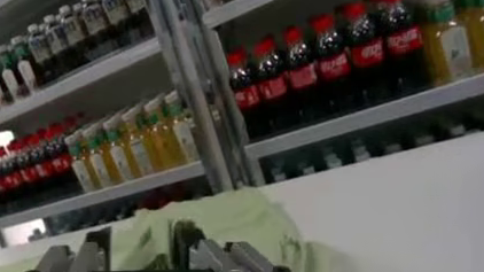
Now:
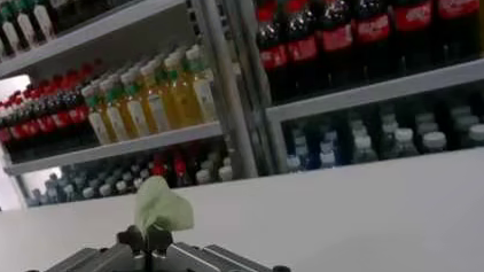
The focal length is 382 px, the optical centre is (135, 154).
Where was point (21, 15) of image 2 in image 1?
[5, 71]
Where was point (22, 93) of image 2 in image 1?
[5, 147]
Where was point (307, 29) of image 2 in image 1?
[275, 70]
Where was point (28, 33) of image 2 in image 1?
[12, 87]
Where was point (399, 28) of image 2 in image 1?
[357, 64]
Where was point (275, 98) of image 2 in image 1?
[252, 135]
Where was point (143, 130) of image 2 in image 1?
[127, 174]
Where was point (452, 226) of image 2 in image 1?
[424, 203]
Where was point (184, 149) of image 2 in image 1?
[167, 194]
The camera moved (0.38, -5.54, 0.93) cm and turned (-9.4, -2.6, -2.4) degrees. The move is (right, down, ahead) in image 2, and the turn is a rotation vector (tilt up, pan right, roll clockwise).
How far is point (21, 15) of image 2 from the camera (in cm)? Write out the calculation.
Same point in image 1: (5, 71)
Lens distortion: small
Corrected for the turn = (5, 71) rotated by (9.4, 2.6, 2.4) degrees = (23, -1)
Parallax in y = -1 - 15 = -16 px
Pixels from centre = -1 - 154 = -155 px
Depth = (focal length * move down - pixels from centre * move ahead) / parallax = (382 * (-5.54) - (-155) * 0.93) / (-16) = (-2116.28 - (-144.15)) / (-16) = -1972.13 / (-16) = 123.3 cm
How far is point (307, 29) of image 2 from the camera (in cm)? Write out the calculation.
Same point in image 1: (275, 70)
Lens distortion: small
Corrected for the turn = (275, 70) rotated by (9.4, 2.6, 2.4) degrees = (308, 6)
Parallax in y = 6 - 29 = -23 px
Pixels from centre = 6 - 154 = -148 px
Depth = (focal length * move down - pixels from centre * move ahead) / parallax = (382 * (-5.54) - (-148) * 0.93) / (-23) = (-2116.28 - (-137.64)) / (-23) = -1978.64 / (-23) = 86.0 cm
